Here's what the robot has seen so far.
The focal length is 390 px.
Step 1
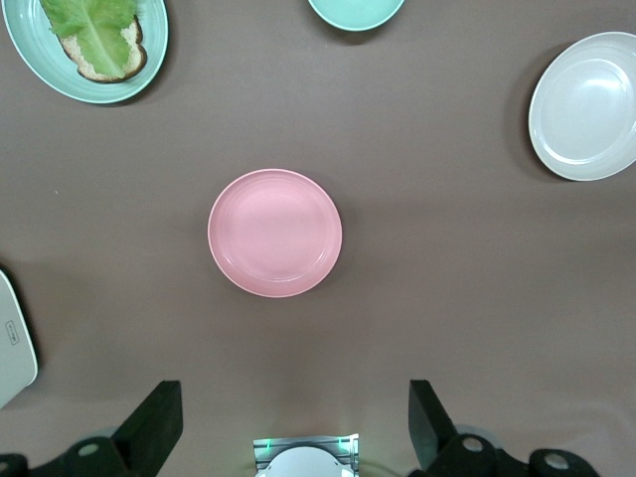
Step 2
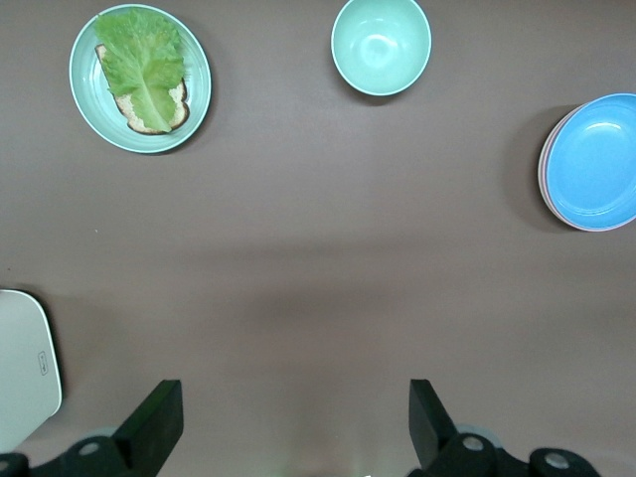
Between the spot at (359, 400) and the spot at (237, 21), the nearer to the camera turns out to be the spot at (237, 21).
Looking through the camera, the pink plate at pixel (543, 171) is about 58 cm away.
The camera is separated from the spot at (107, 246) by 61 cm.
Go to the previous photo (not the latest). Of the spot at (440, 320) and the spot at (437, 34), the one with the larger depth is the spot at (440, 320).
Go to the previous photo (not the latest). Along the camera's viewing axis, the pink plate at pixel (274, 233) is 59 cm out.
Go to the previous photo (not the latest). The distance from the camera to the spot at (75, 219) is 58 cm.
